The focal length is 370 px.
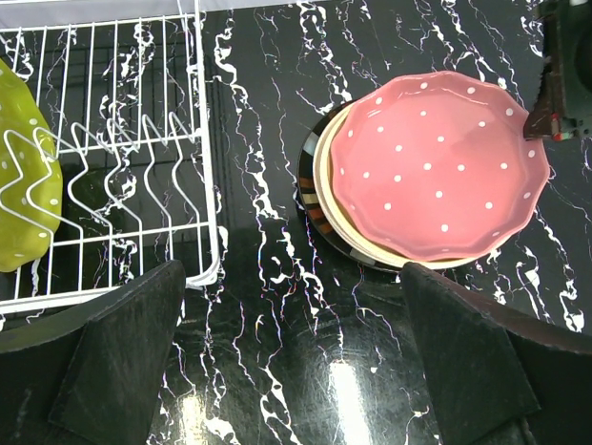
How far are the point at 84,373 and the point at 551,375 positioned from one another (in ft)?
0.297

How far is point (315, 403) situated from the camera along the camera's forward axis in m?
0.356

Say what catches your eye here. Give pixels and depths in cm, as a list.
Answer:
- top plate (438, 164): 36.0 cm

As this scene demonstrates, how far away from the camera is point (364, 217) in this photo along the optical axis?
0.353 meters

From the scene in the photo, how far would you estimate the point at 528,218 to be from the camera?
0.325 metres

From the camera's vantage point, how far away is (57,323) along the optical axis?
8.5 centimetres

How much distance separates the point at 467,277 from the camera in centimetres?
40.6

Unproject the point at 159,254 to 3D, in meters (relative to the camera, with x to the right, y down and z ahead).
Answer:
(-0.147, 0.034, 0.401)

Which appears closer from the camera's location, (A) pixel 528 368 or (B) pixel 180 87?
(A) pixel 528 368

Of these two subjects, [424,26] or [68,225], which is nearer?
[68,225]

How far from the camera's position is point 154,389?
0.118 metres

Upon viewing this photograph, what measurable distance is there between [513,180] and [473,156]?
0.139ft

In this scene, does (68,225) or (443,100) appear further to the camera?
(68,225)

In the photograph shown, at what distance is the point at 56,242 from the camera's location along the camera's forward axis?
15.69 inches

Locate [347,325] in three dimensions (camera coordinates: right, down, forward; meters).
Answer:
(0.053, 0.106, 0.383)

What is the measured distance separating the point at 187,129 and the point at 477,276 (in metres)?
0.380

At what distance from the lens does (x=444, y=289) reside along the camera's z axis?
11.0 centimetres

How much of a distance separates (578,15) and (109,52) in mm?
509
